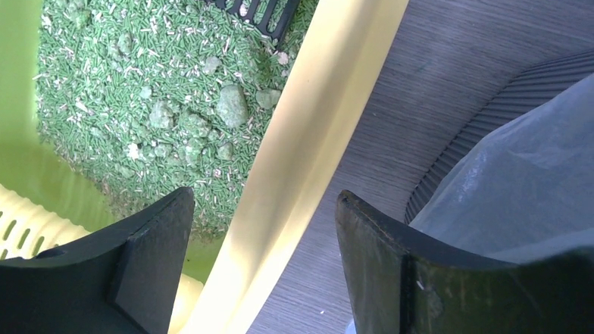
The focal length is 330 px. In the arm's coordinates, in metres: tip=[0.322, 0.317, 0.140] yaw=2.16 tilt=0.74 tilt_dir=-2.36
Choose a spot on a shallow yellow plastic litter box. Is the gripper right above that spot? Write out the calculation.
Shallow yellow plastic litter box: at (35, 180)
Spot straight below the gripper: (262, 195)
Gap right in the picture ~ -0.230 m
Gap up in the picture ~ -0.026 m, ignoring height (the point only appears above the landing spot because of the viewpoint)
Picture right, in the arm's axes = (cos(yaw), sin(yaw)) = (cos(2.16), sin(2.16)) = (-0.556, 0.831)
Picture up, in the arm's axes = (-sin(yaw), cos(yaw)) = (-0.831, -0.556)
Move = gap right * picture right + gap up * picture up = -0.230 * (-0.556, 0.831) + (-0.026) * (-0.831, -0.556) = (0.149, -0.177) m
Goal = tip + move = (0.322, 0.317) + (0.149, -0.177) = (0.471, 0.140) m
Distance to move = sqrt(0.149**2 + (-0.177)**2) = 0.231 m
Lined up (within 0.02 m)? 0.231 >= 0.02, so no
